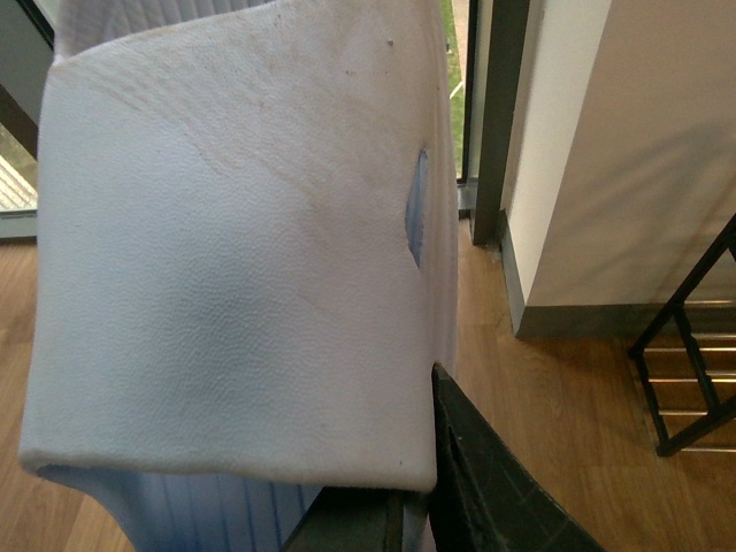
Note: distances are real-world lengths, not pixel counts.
The distance of the spot at pixel [369, 41] from the spot at pixel [115, 292] is about 2 in.
The camera sees the spot at pixel [639, 146] at a depth of 19 in.
Along the camera's viewing axis, the spot at pixel [369, 41] is 3 in out.
Measured in 3D, the distance from the spot at pixel [657, 414] to the spot at pixel [179, 347] is 31 in.
